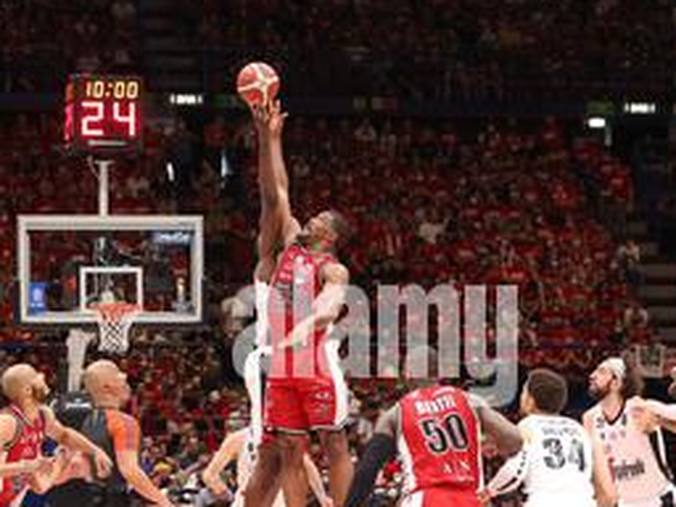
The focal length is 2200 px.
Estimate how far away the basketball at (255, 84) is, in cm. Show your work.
Opposite edges: (256, 61), (256, 107)
Real size ~ 25.5 cm
Size in pixels = 107 - 61 = 46 px
Distance from the camera = focal length * real size / size in pixels = 2200 * 25.5 / 46 = 1219.6 cm
